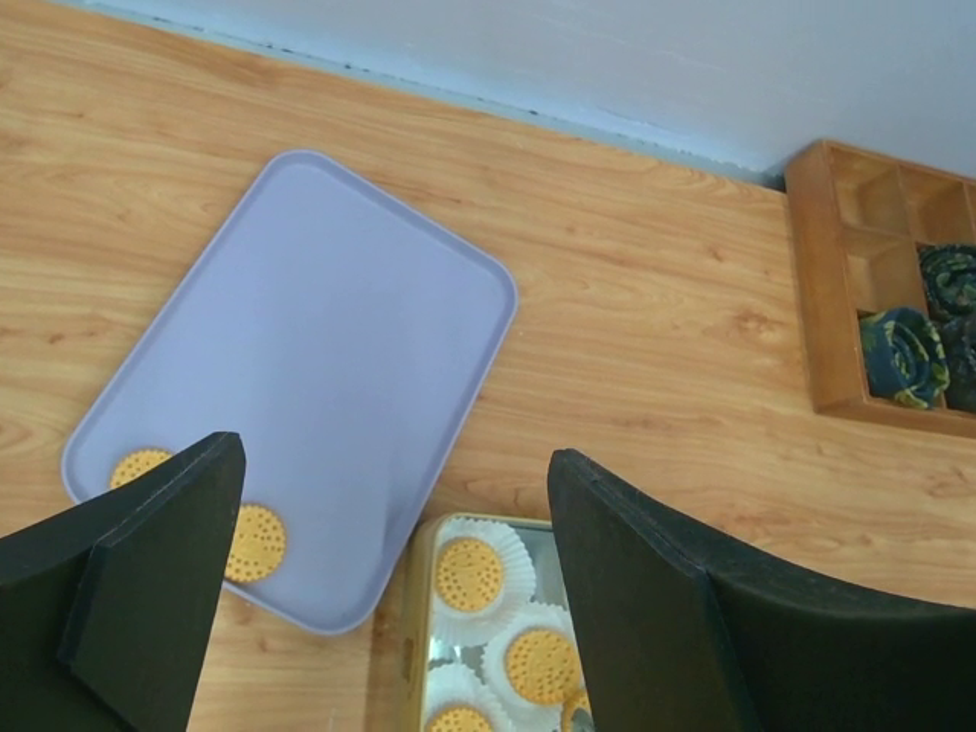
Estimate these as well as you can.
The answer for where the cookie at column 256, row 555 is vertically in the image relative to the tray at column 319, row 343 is down.
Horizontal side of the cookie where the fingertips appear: right
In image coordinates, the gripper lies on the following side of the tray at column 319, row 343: right.
